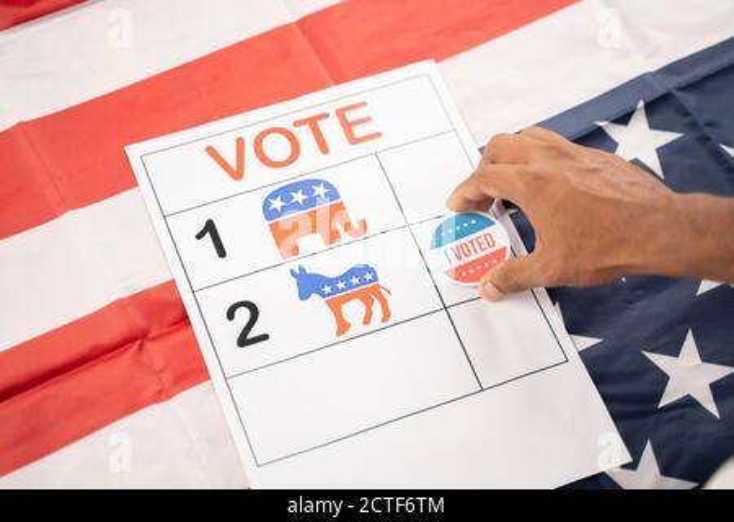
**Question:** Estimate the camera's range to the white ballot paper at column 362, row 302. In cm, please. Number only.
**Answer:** 76.7

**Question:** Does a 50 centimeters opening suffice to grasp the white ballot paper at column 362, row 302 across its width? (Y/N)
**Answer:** Y

